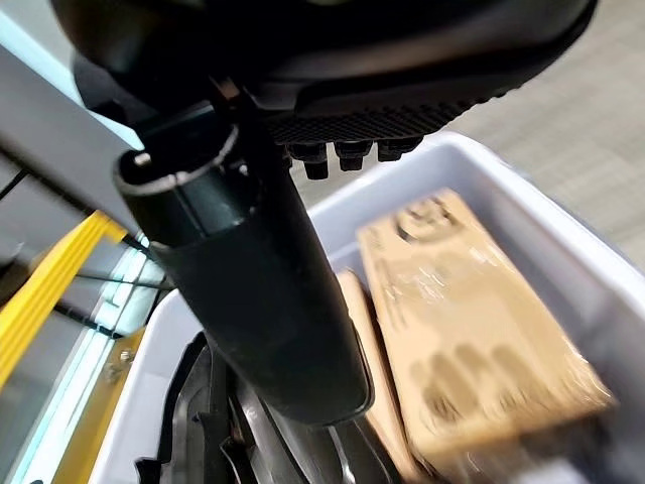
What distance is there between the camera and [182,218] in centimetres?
5.5

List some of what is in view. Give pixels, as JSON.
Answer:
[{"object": "smaller cardboard box", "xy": [475, 304]}]

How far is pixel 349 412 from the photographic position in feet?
0.289

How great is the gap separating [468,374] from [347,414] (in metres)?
0.211

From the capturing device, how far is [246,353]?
0.230ft

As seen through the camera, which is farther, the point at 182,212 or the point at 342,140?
the point at 342,140

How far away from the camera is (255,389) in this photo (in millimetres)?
79

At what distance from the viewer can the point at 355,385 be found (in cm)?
8.6

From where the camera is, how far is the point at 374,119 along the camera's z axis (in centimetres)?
6.6

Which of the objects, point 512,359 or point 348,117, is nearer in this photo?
point 348,117

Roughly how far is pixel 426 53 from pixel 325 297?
0.169 ft

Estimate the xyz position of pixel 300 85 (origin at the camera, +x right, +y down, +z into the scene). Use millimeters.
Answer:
(-4, -29, 53)

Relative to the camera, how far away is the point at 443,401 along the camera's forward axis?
25.2cm

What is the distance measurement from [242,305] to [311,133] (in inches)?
1.63

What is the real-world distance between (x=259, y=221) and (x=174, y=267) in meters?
0.019

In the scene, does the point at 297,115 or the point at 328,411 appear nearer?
the point at 297,115

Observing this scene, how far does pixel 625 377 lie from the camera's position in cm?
19.9

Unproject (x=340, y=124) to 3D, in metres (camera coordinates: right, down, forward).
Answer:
(0.004, -0.028, 0.067)
